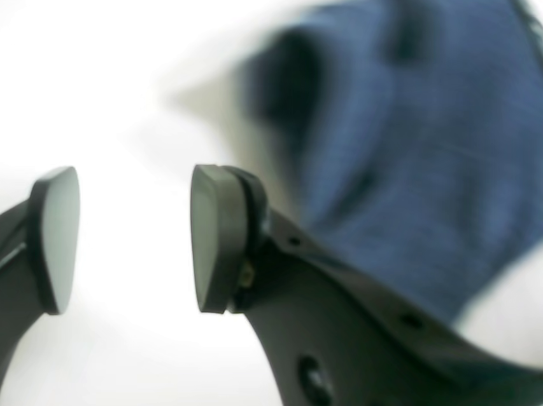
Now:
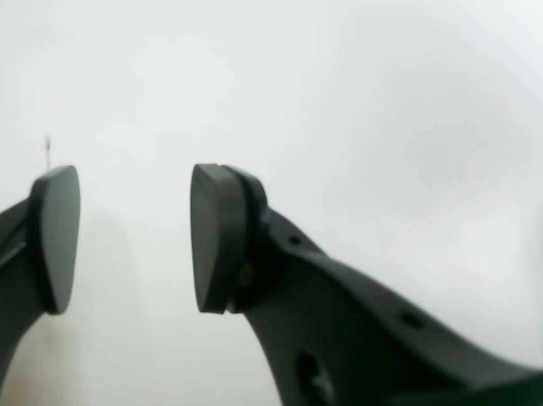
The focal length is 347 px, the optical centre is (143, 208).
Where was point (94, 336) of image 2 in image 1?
out of view
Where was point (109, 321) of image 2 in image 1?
out of view
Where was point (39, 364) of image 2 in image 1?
out of view
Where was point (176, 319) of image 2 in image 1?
out of view
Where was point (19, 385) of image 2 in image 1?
out of view
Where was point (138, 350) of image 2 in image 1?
out of view
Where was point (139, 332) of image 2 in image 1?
out of view
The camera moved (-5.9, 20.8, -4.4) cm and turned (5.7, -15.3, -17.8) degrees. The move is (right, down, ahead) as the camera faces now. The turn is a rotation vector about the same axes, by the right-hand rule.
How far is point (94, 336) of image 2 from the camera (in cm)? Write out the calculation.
Match in image 1: out of view, so can't triangulate
Depth ≈ 17.0 cm
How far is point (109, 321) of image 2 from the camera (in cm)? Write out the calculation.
Match in image 1: out of view, so can't triangulate
Depth ≈ 17.2 cm
